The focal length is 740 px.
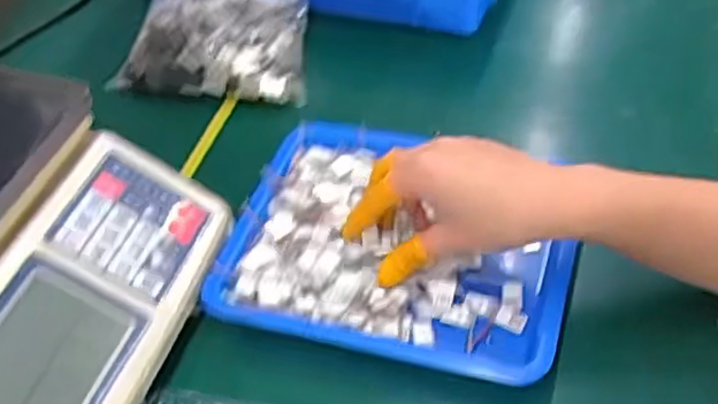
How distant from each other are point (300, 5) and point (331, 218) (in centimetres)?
22.6

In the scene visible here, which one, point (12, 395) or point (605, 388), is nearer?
point (12, 395)

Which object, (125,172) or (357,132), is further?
(357,132)

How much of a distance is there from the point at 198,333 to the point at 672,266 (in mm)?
279

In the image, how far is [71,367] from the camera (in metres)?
0.408

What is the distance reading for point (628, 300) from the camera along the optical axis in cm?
47.6

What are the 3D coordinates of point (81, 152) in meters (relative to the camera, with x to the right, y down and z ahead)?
(-0.172, -0.030, 0.470)

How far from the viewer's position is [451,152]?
0.423m

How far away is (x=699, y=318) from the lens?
433 mm

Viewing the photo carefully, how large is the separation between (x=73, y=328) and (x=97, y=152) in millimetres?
115

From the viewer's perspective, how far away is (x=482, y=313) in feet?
1.476

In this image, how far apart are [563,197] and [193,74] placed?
1.124ft

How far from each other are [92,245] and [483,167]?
23.0 centimetres

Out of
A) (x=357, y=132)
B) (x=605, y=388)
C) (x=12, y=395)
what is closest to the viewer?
(x=12, y=395)

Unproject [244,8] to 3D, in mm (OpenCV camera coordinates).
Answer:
(-96, -162, 641)

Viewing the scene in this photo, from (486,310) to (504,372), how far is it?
0.058 metres

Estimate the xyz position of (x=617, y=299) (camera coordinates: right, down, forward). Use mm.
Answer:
(172, 65, 481)

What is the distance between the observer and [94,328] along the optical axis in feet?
1.387

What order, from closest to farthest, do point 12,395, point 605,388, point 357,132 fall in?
point 12,395 → point 605,388 → point 357,132

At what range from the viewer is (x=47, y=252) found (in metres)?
0.424

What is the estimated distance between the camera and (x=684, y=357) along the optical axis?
430mm

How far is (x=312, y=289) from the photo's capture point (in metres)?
0.458

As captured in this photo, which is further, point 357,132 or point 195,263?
point 357,132
